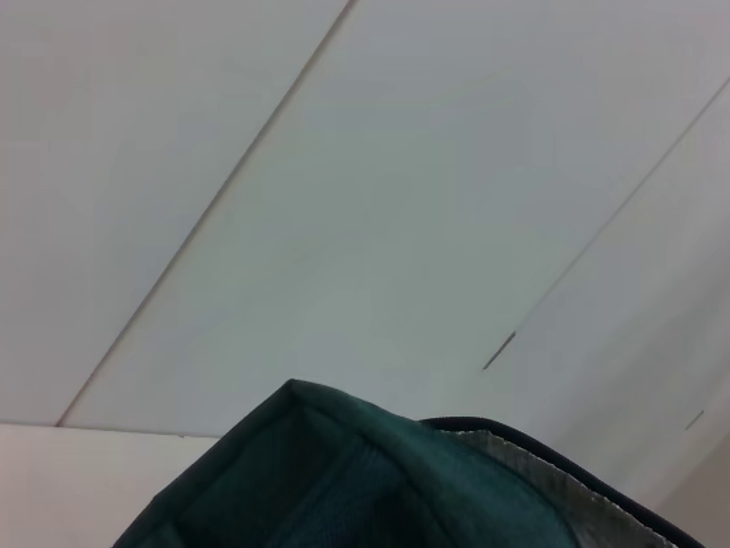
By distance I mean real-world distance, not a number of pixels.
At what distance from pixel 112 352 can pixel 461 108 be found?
0.767 feet

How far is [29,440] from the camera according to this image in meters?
0.404

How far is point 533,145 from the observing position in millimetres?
526

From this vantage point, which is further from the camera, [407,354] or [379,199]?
[407,354]

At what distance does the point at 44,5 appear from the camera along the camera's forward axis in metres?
0.286

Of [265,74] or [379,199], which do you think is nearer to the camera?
[265,74]

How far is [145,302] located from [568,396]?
0.583 metres

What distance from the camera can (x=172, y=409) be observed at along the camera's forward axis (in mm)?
473

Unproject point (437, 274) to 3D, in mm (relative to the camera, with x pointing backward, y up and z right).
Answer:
(-554, 0, 50)

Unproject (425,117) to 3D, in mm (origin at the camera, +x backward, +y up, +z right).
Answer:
(-445, 86, 33)

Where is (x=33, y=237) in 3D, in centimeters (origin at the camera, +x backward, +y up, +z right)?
(-34.1, 1.6, -14.2)

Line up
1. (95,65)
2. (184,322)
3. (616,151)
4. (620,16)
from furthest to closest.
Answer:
(616,151) → (620,16) → (184,322) → (95,65)

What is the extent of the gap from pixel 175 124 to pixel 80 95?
0.045m

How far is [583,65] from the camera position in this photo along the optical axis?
0.505 meters

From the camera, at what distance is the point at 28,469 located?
0.387 meters

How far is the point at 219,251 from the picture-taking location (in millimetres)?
412

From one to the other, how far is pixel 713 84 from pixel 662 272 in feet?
0.761

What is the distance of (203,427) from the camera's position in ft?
1.655

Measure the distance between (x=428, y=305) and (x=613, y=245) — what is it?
21.3cm

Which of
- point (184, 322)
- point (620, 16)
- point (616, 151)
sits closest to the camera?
point (184, 322)

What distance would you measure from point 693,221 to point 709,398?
1.930 ft

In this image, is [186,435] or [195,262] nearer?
[195,262]

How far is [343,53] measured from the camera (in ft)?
1.252
